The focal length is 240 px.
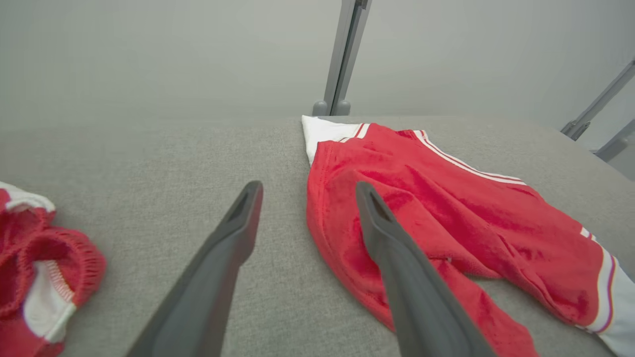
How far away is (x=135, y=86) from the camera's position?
53.4 centimetres

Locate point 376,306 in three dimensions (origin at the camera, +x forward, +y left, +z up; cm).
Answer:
(17.1, -4.3, -9.4)

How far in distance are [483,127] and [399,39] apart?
301 millimetres

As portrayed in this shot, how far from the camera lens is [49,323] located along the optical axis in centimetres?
13.6

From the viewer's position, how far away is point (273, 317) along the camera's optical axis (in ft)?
0.558

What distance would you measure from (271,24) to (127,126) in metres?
0.351

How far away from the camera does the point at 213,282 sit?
2.48 inches

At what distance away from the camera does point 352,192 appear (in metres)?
0.195

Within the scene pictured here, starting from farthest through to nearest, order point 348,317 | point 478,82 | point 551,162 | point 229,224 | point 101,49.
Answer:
point 478,82 > point 101,49 > point 551,162 > point 348,317 > point 229,224

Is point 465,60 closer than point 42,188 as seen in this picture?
No

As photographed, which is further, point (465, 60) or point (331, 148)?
point (465, 60)

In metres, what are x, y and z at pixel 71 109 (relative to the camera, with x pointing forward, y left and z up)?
(0.540, 0.565, 0.150)

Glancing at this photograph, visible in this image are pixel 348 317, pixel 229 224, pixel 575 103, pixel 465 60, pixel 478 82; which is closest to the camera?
pixel 229 224

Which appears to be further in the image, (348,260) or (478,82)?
(478,82)

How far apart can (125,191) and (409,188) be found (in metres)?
0.265

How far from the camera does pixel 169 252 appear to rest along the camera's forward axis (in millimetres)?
191

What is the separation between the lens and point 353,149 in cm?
24.3

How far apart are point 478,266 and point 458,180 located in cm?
11.2

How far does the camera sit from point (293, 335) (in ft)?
0.538

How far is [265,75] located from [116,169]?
16.19 inches

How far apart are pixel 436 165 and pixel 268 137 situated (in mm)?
214

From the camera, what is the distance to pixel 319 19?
1.699 feet

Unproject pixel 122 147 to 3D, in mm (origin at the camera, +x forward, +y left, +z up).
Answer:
(280, 226, 32)
